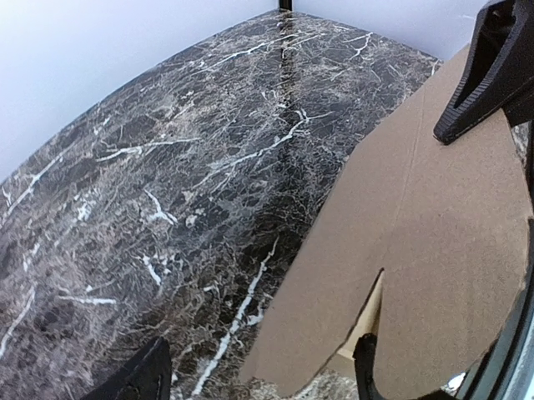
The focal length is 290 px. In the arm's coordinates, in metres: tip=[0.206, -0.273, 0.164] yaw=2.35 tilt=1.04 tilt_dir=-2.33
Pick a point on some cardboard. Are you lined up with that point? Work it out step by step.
Cardboard: pixel (429, 218)
Spot straight below the gripper: (274, 368)
Offset right in the picture ~ 0.053 m
Offset up in the picture ~ 0.032 m
Picture right, in the arm's axes = (cos(yaw), sin(yaw)) = (cos(2.35), sin(2.35)) = (-0.703, 0.711)
Picture up, in the arm's axes = (-sin(yaw), cos(yaw)) = (-0.711, -0.703)
Move = offset right * picture right + offset up * picture up = 0.053 * (-0.703, 0.711) + 0.032 * (-0.711, -0.703) = (-0.060, 0.015) m
Goal = tip + move = (0.206, -0.273) + (-0.060, 0.015) = (0.146, -0.258) m
Distance to move = sqrt((-0.060)**2 + 0.015**2) = 0.062 m
Lined up (within 0.02 m)? 0.062 >= 0.02, so no
